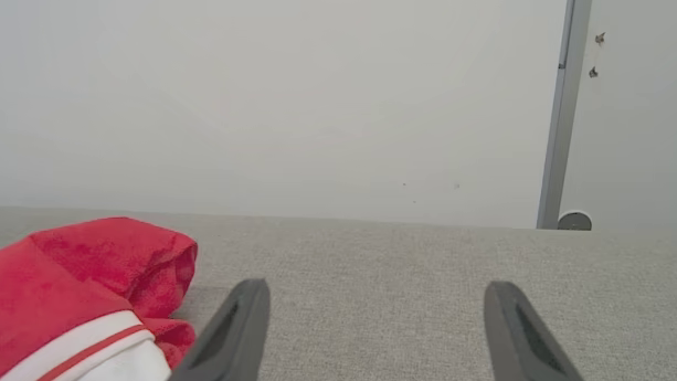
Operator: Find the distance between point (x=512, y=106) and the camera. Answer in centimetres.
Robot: 60.1
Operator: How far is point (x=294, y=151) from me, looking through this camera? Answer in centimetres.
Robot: 67.4
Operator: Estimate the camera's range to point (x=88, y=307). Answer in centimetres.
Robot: 24.6
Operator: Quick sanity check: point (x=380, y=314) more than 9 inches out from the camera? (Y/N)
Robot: Y
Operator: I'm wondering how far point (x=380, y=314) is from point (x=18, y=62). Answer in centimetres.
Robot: 58.8
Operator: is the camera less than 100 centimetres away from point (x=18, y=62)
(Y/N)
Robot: Y
